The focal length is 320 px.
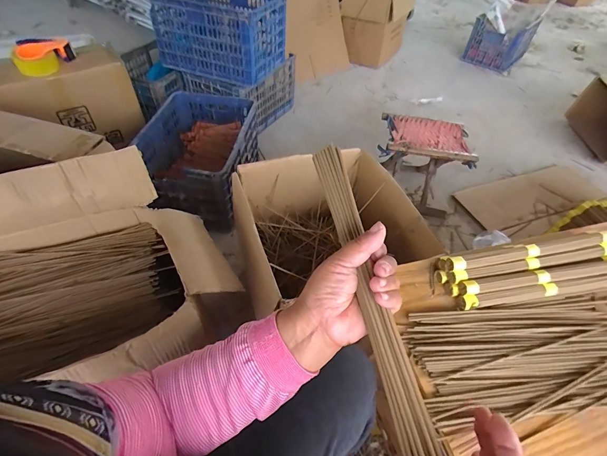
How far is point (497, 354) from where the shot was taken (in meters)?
0.457

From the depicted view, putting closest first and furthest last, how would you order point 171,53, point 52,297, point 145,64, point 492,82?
1. point 52,297
2. point 171,53
3. point 145,64
4. point 492,82

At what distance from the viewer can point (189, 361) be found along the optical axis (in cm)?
31.0

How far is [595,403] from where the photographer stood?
42.8 cm

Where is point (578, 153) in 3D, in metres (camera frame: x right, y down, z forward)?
(1.347, -0.363, 1.572)

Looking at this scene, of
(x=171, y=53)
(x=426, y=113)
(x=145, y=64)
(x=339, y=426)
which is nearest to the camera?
(x=339, y=426)

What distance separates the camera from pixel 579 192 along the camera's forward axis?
1.377m

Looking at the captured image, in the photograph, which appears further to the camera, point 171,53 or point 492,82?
point 492,82

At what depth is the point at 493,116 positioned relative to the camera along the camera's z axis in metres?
1.815

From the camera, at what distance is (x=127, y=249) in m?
0.703

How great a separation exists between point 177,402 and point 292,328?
0.124 meters

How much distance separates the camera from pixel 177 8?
120.1 centimetres

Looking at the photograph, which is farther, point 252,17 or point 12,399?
point 252,17

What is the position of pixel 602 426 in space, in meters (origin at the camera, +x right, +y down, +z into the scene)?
(0.385, 0.256, 0.413)

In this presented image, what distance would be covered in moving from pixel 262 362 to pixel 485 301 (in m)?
0.394

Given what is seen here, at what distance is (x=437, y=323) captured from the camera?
1.601ft

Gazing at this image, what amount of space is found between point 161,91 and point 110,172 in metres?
0.876

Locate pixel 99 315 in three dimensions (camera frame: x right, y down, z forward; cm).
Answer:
(-38.9, 16.6, 61.1)

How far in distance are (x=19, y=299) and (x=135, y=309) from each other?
207mm

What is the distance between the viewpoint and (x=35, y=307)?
0.601 meters

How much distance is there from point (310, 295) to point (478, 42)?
256.2 cm

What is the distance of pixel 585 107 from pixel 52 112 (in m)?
2.389
